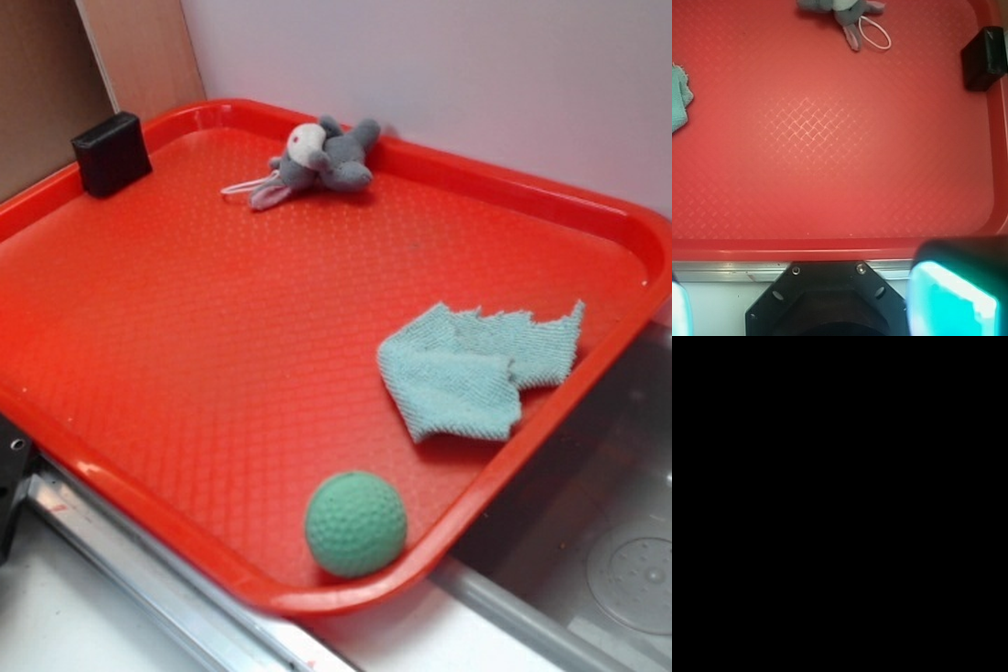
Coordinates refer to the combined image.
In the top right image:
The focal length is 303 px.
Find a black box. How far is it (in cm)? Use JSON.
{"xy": [985, 58], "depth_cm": 26.5}
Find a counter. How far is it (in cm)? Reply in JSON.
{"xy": [730, 306], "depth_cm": 28.4}
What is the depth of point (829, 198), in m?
0.292
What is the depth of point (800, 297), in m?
0.258
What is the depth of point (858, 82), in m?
0.302
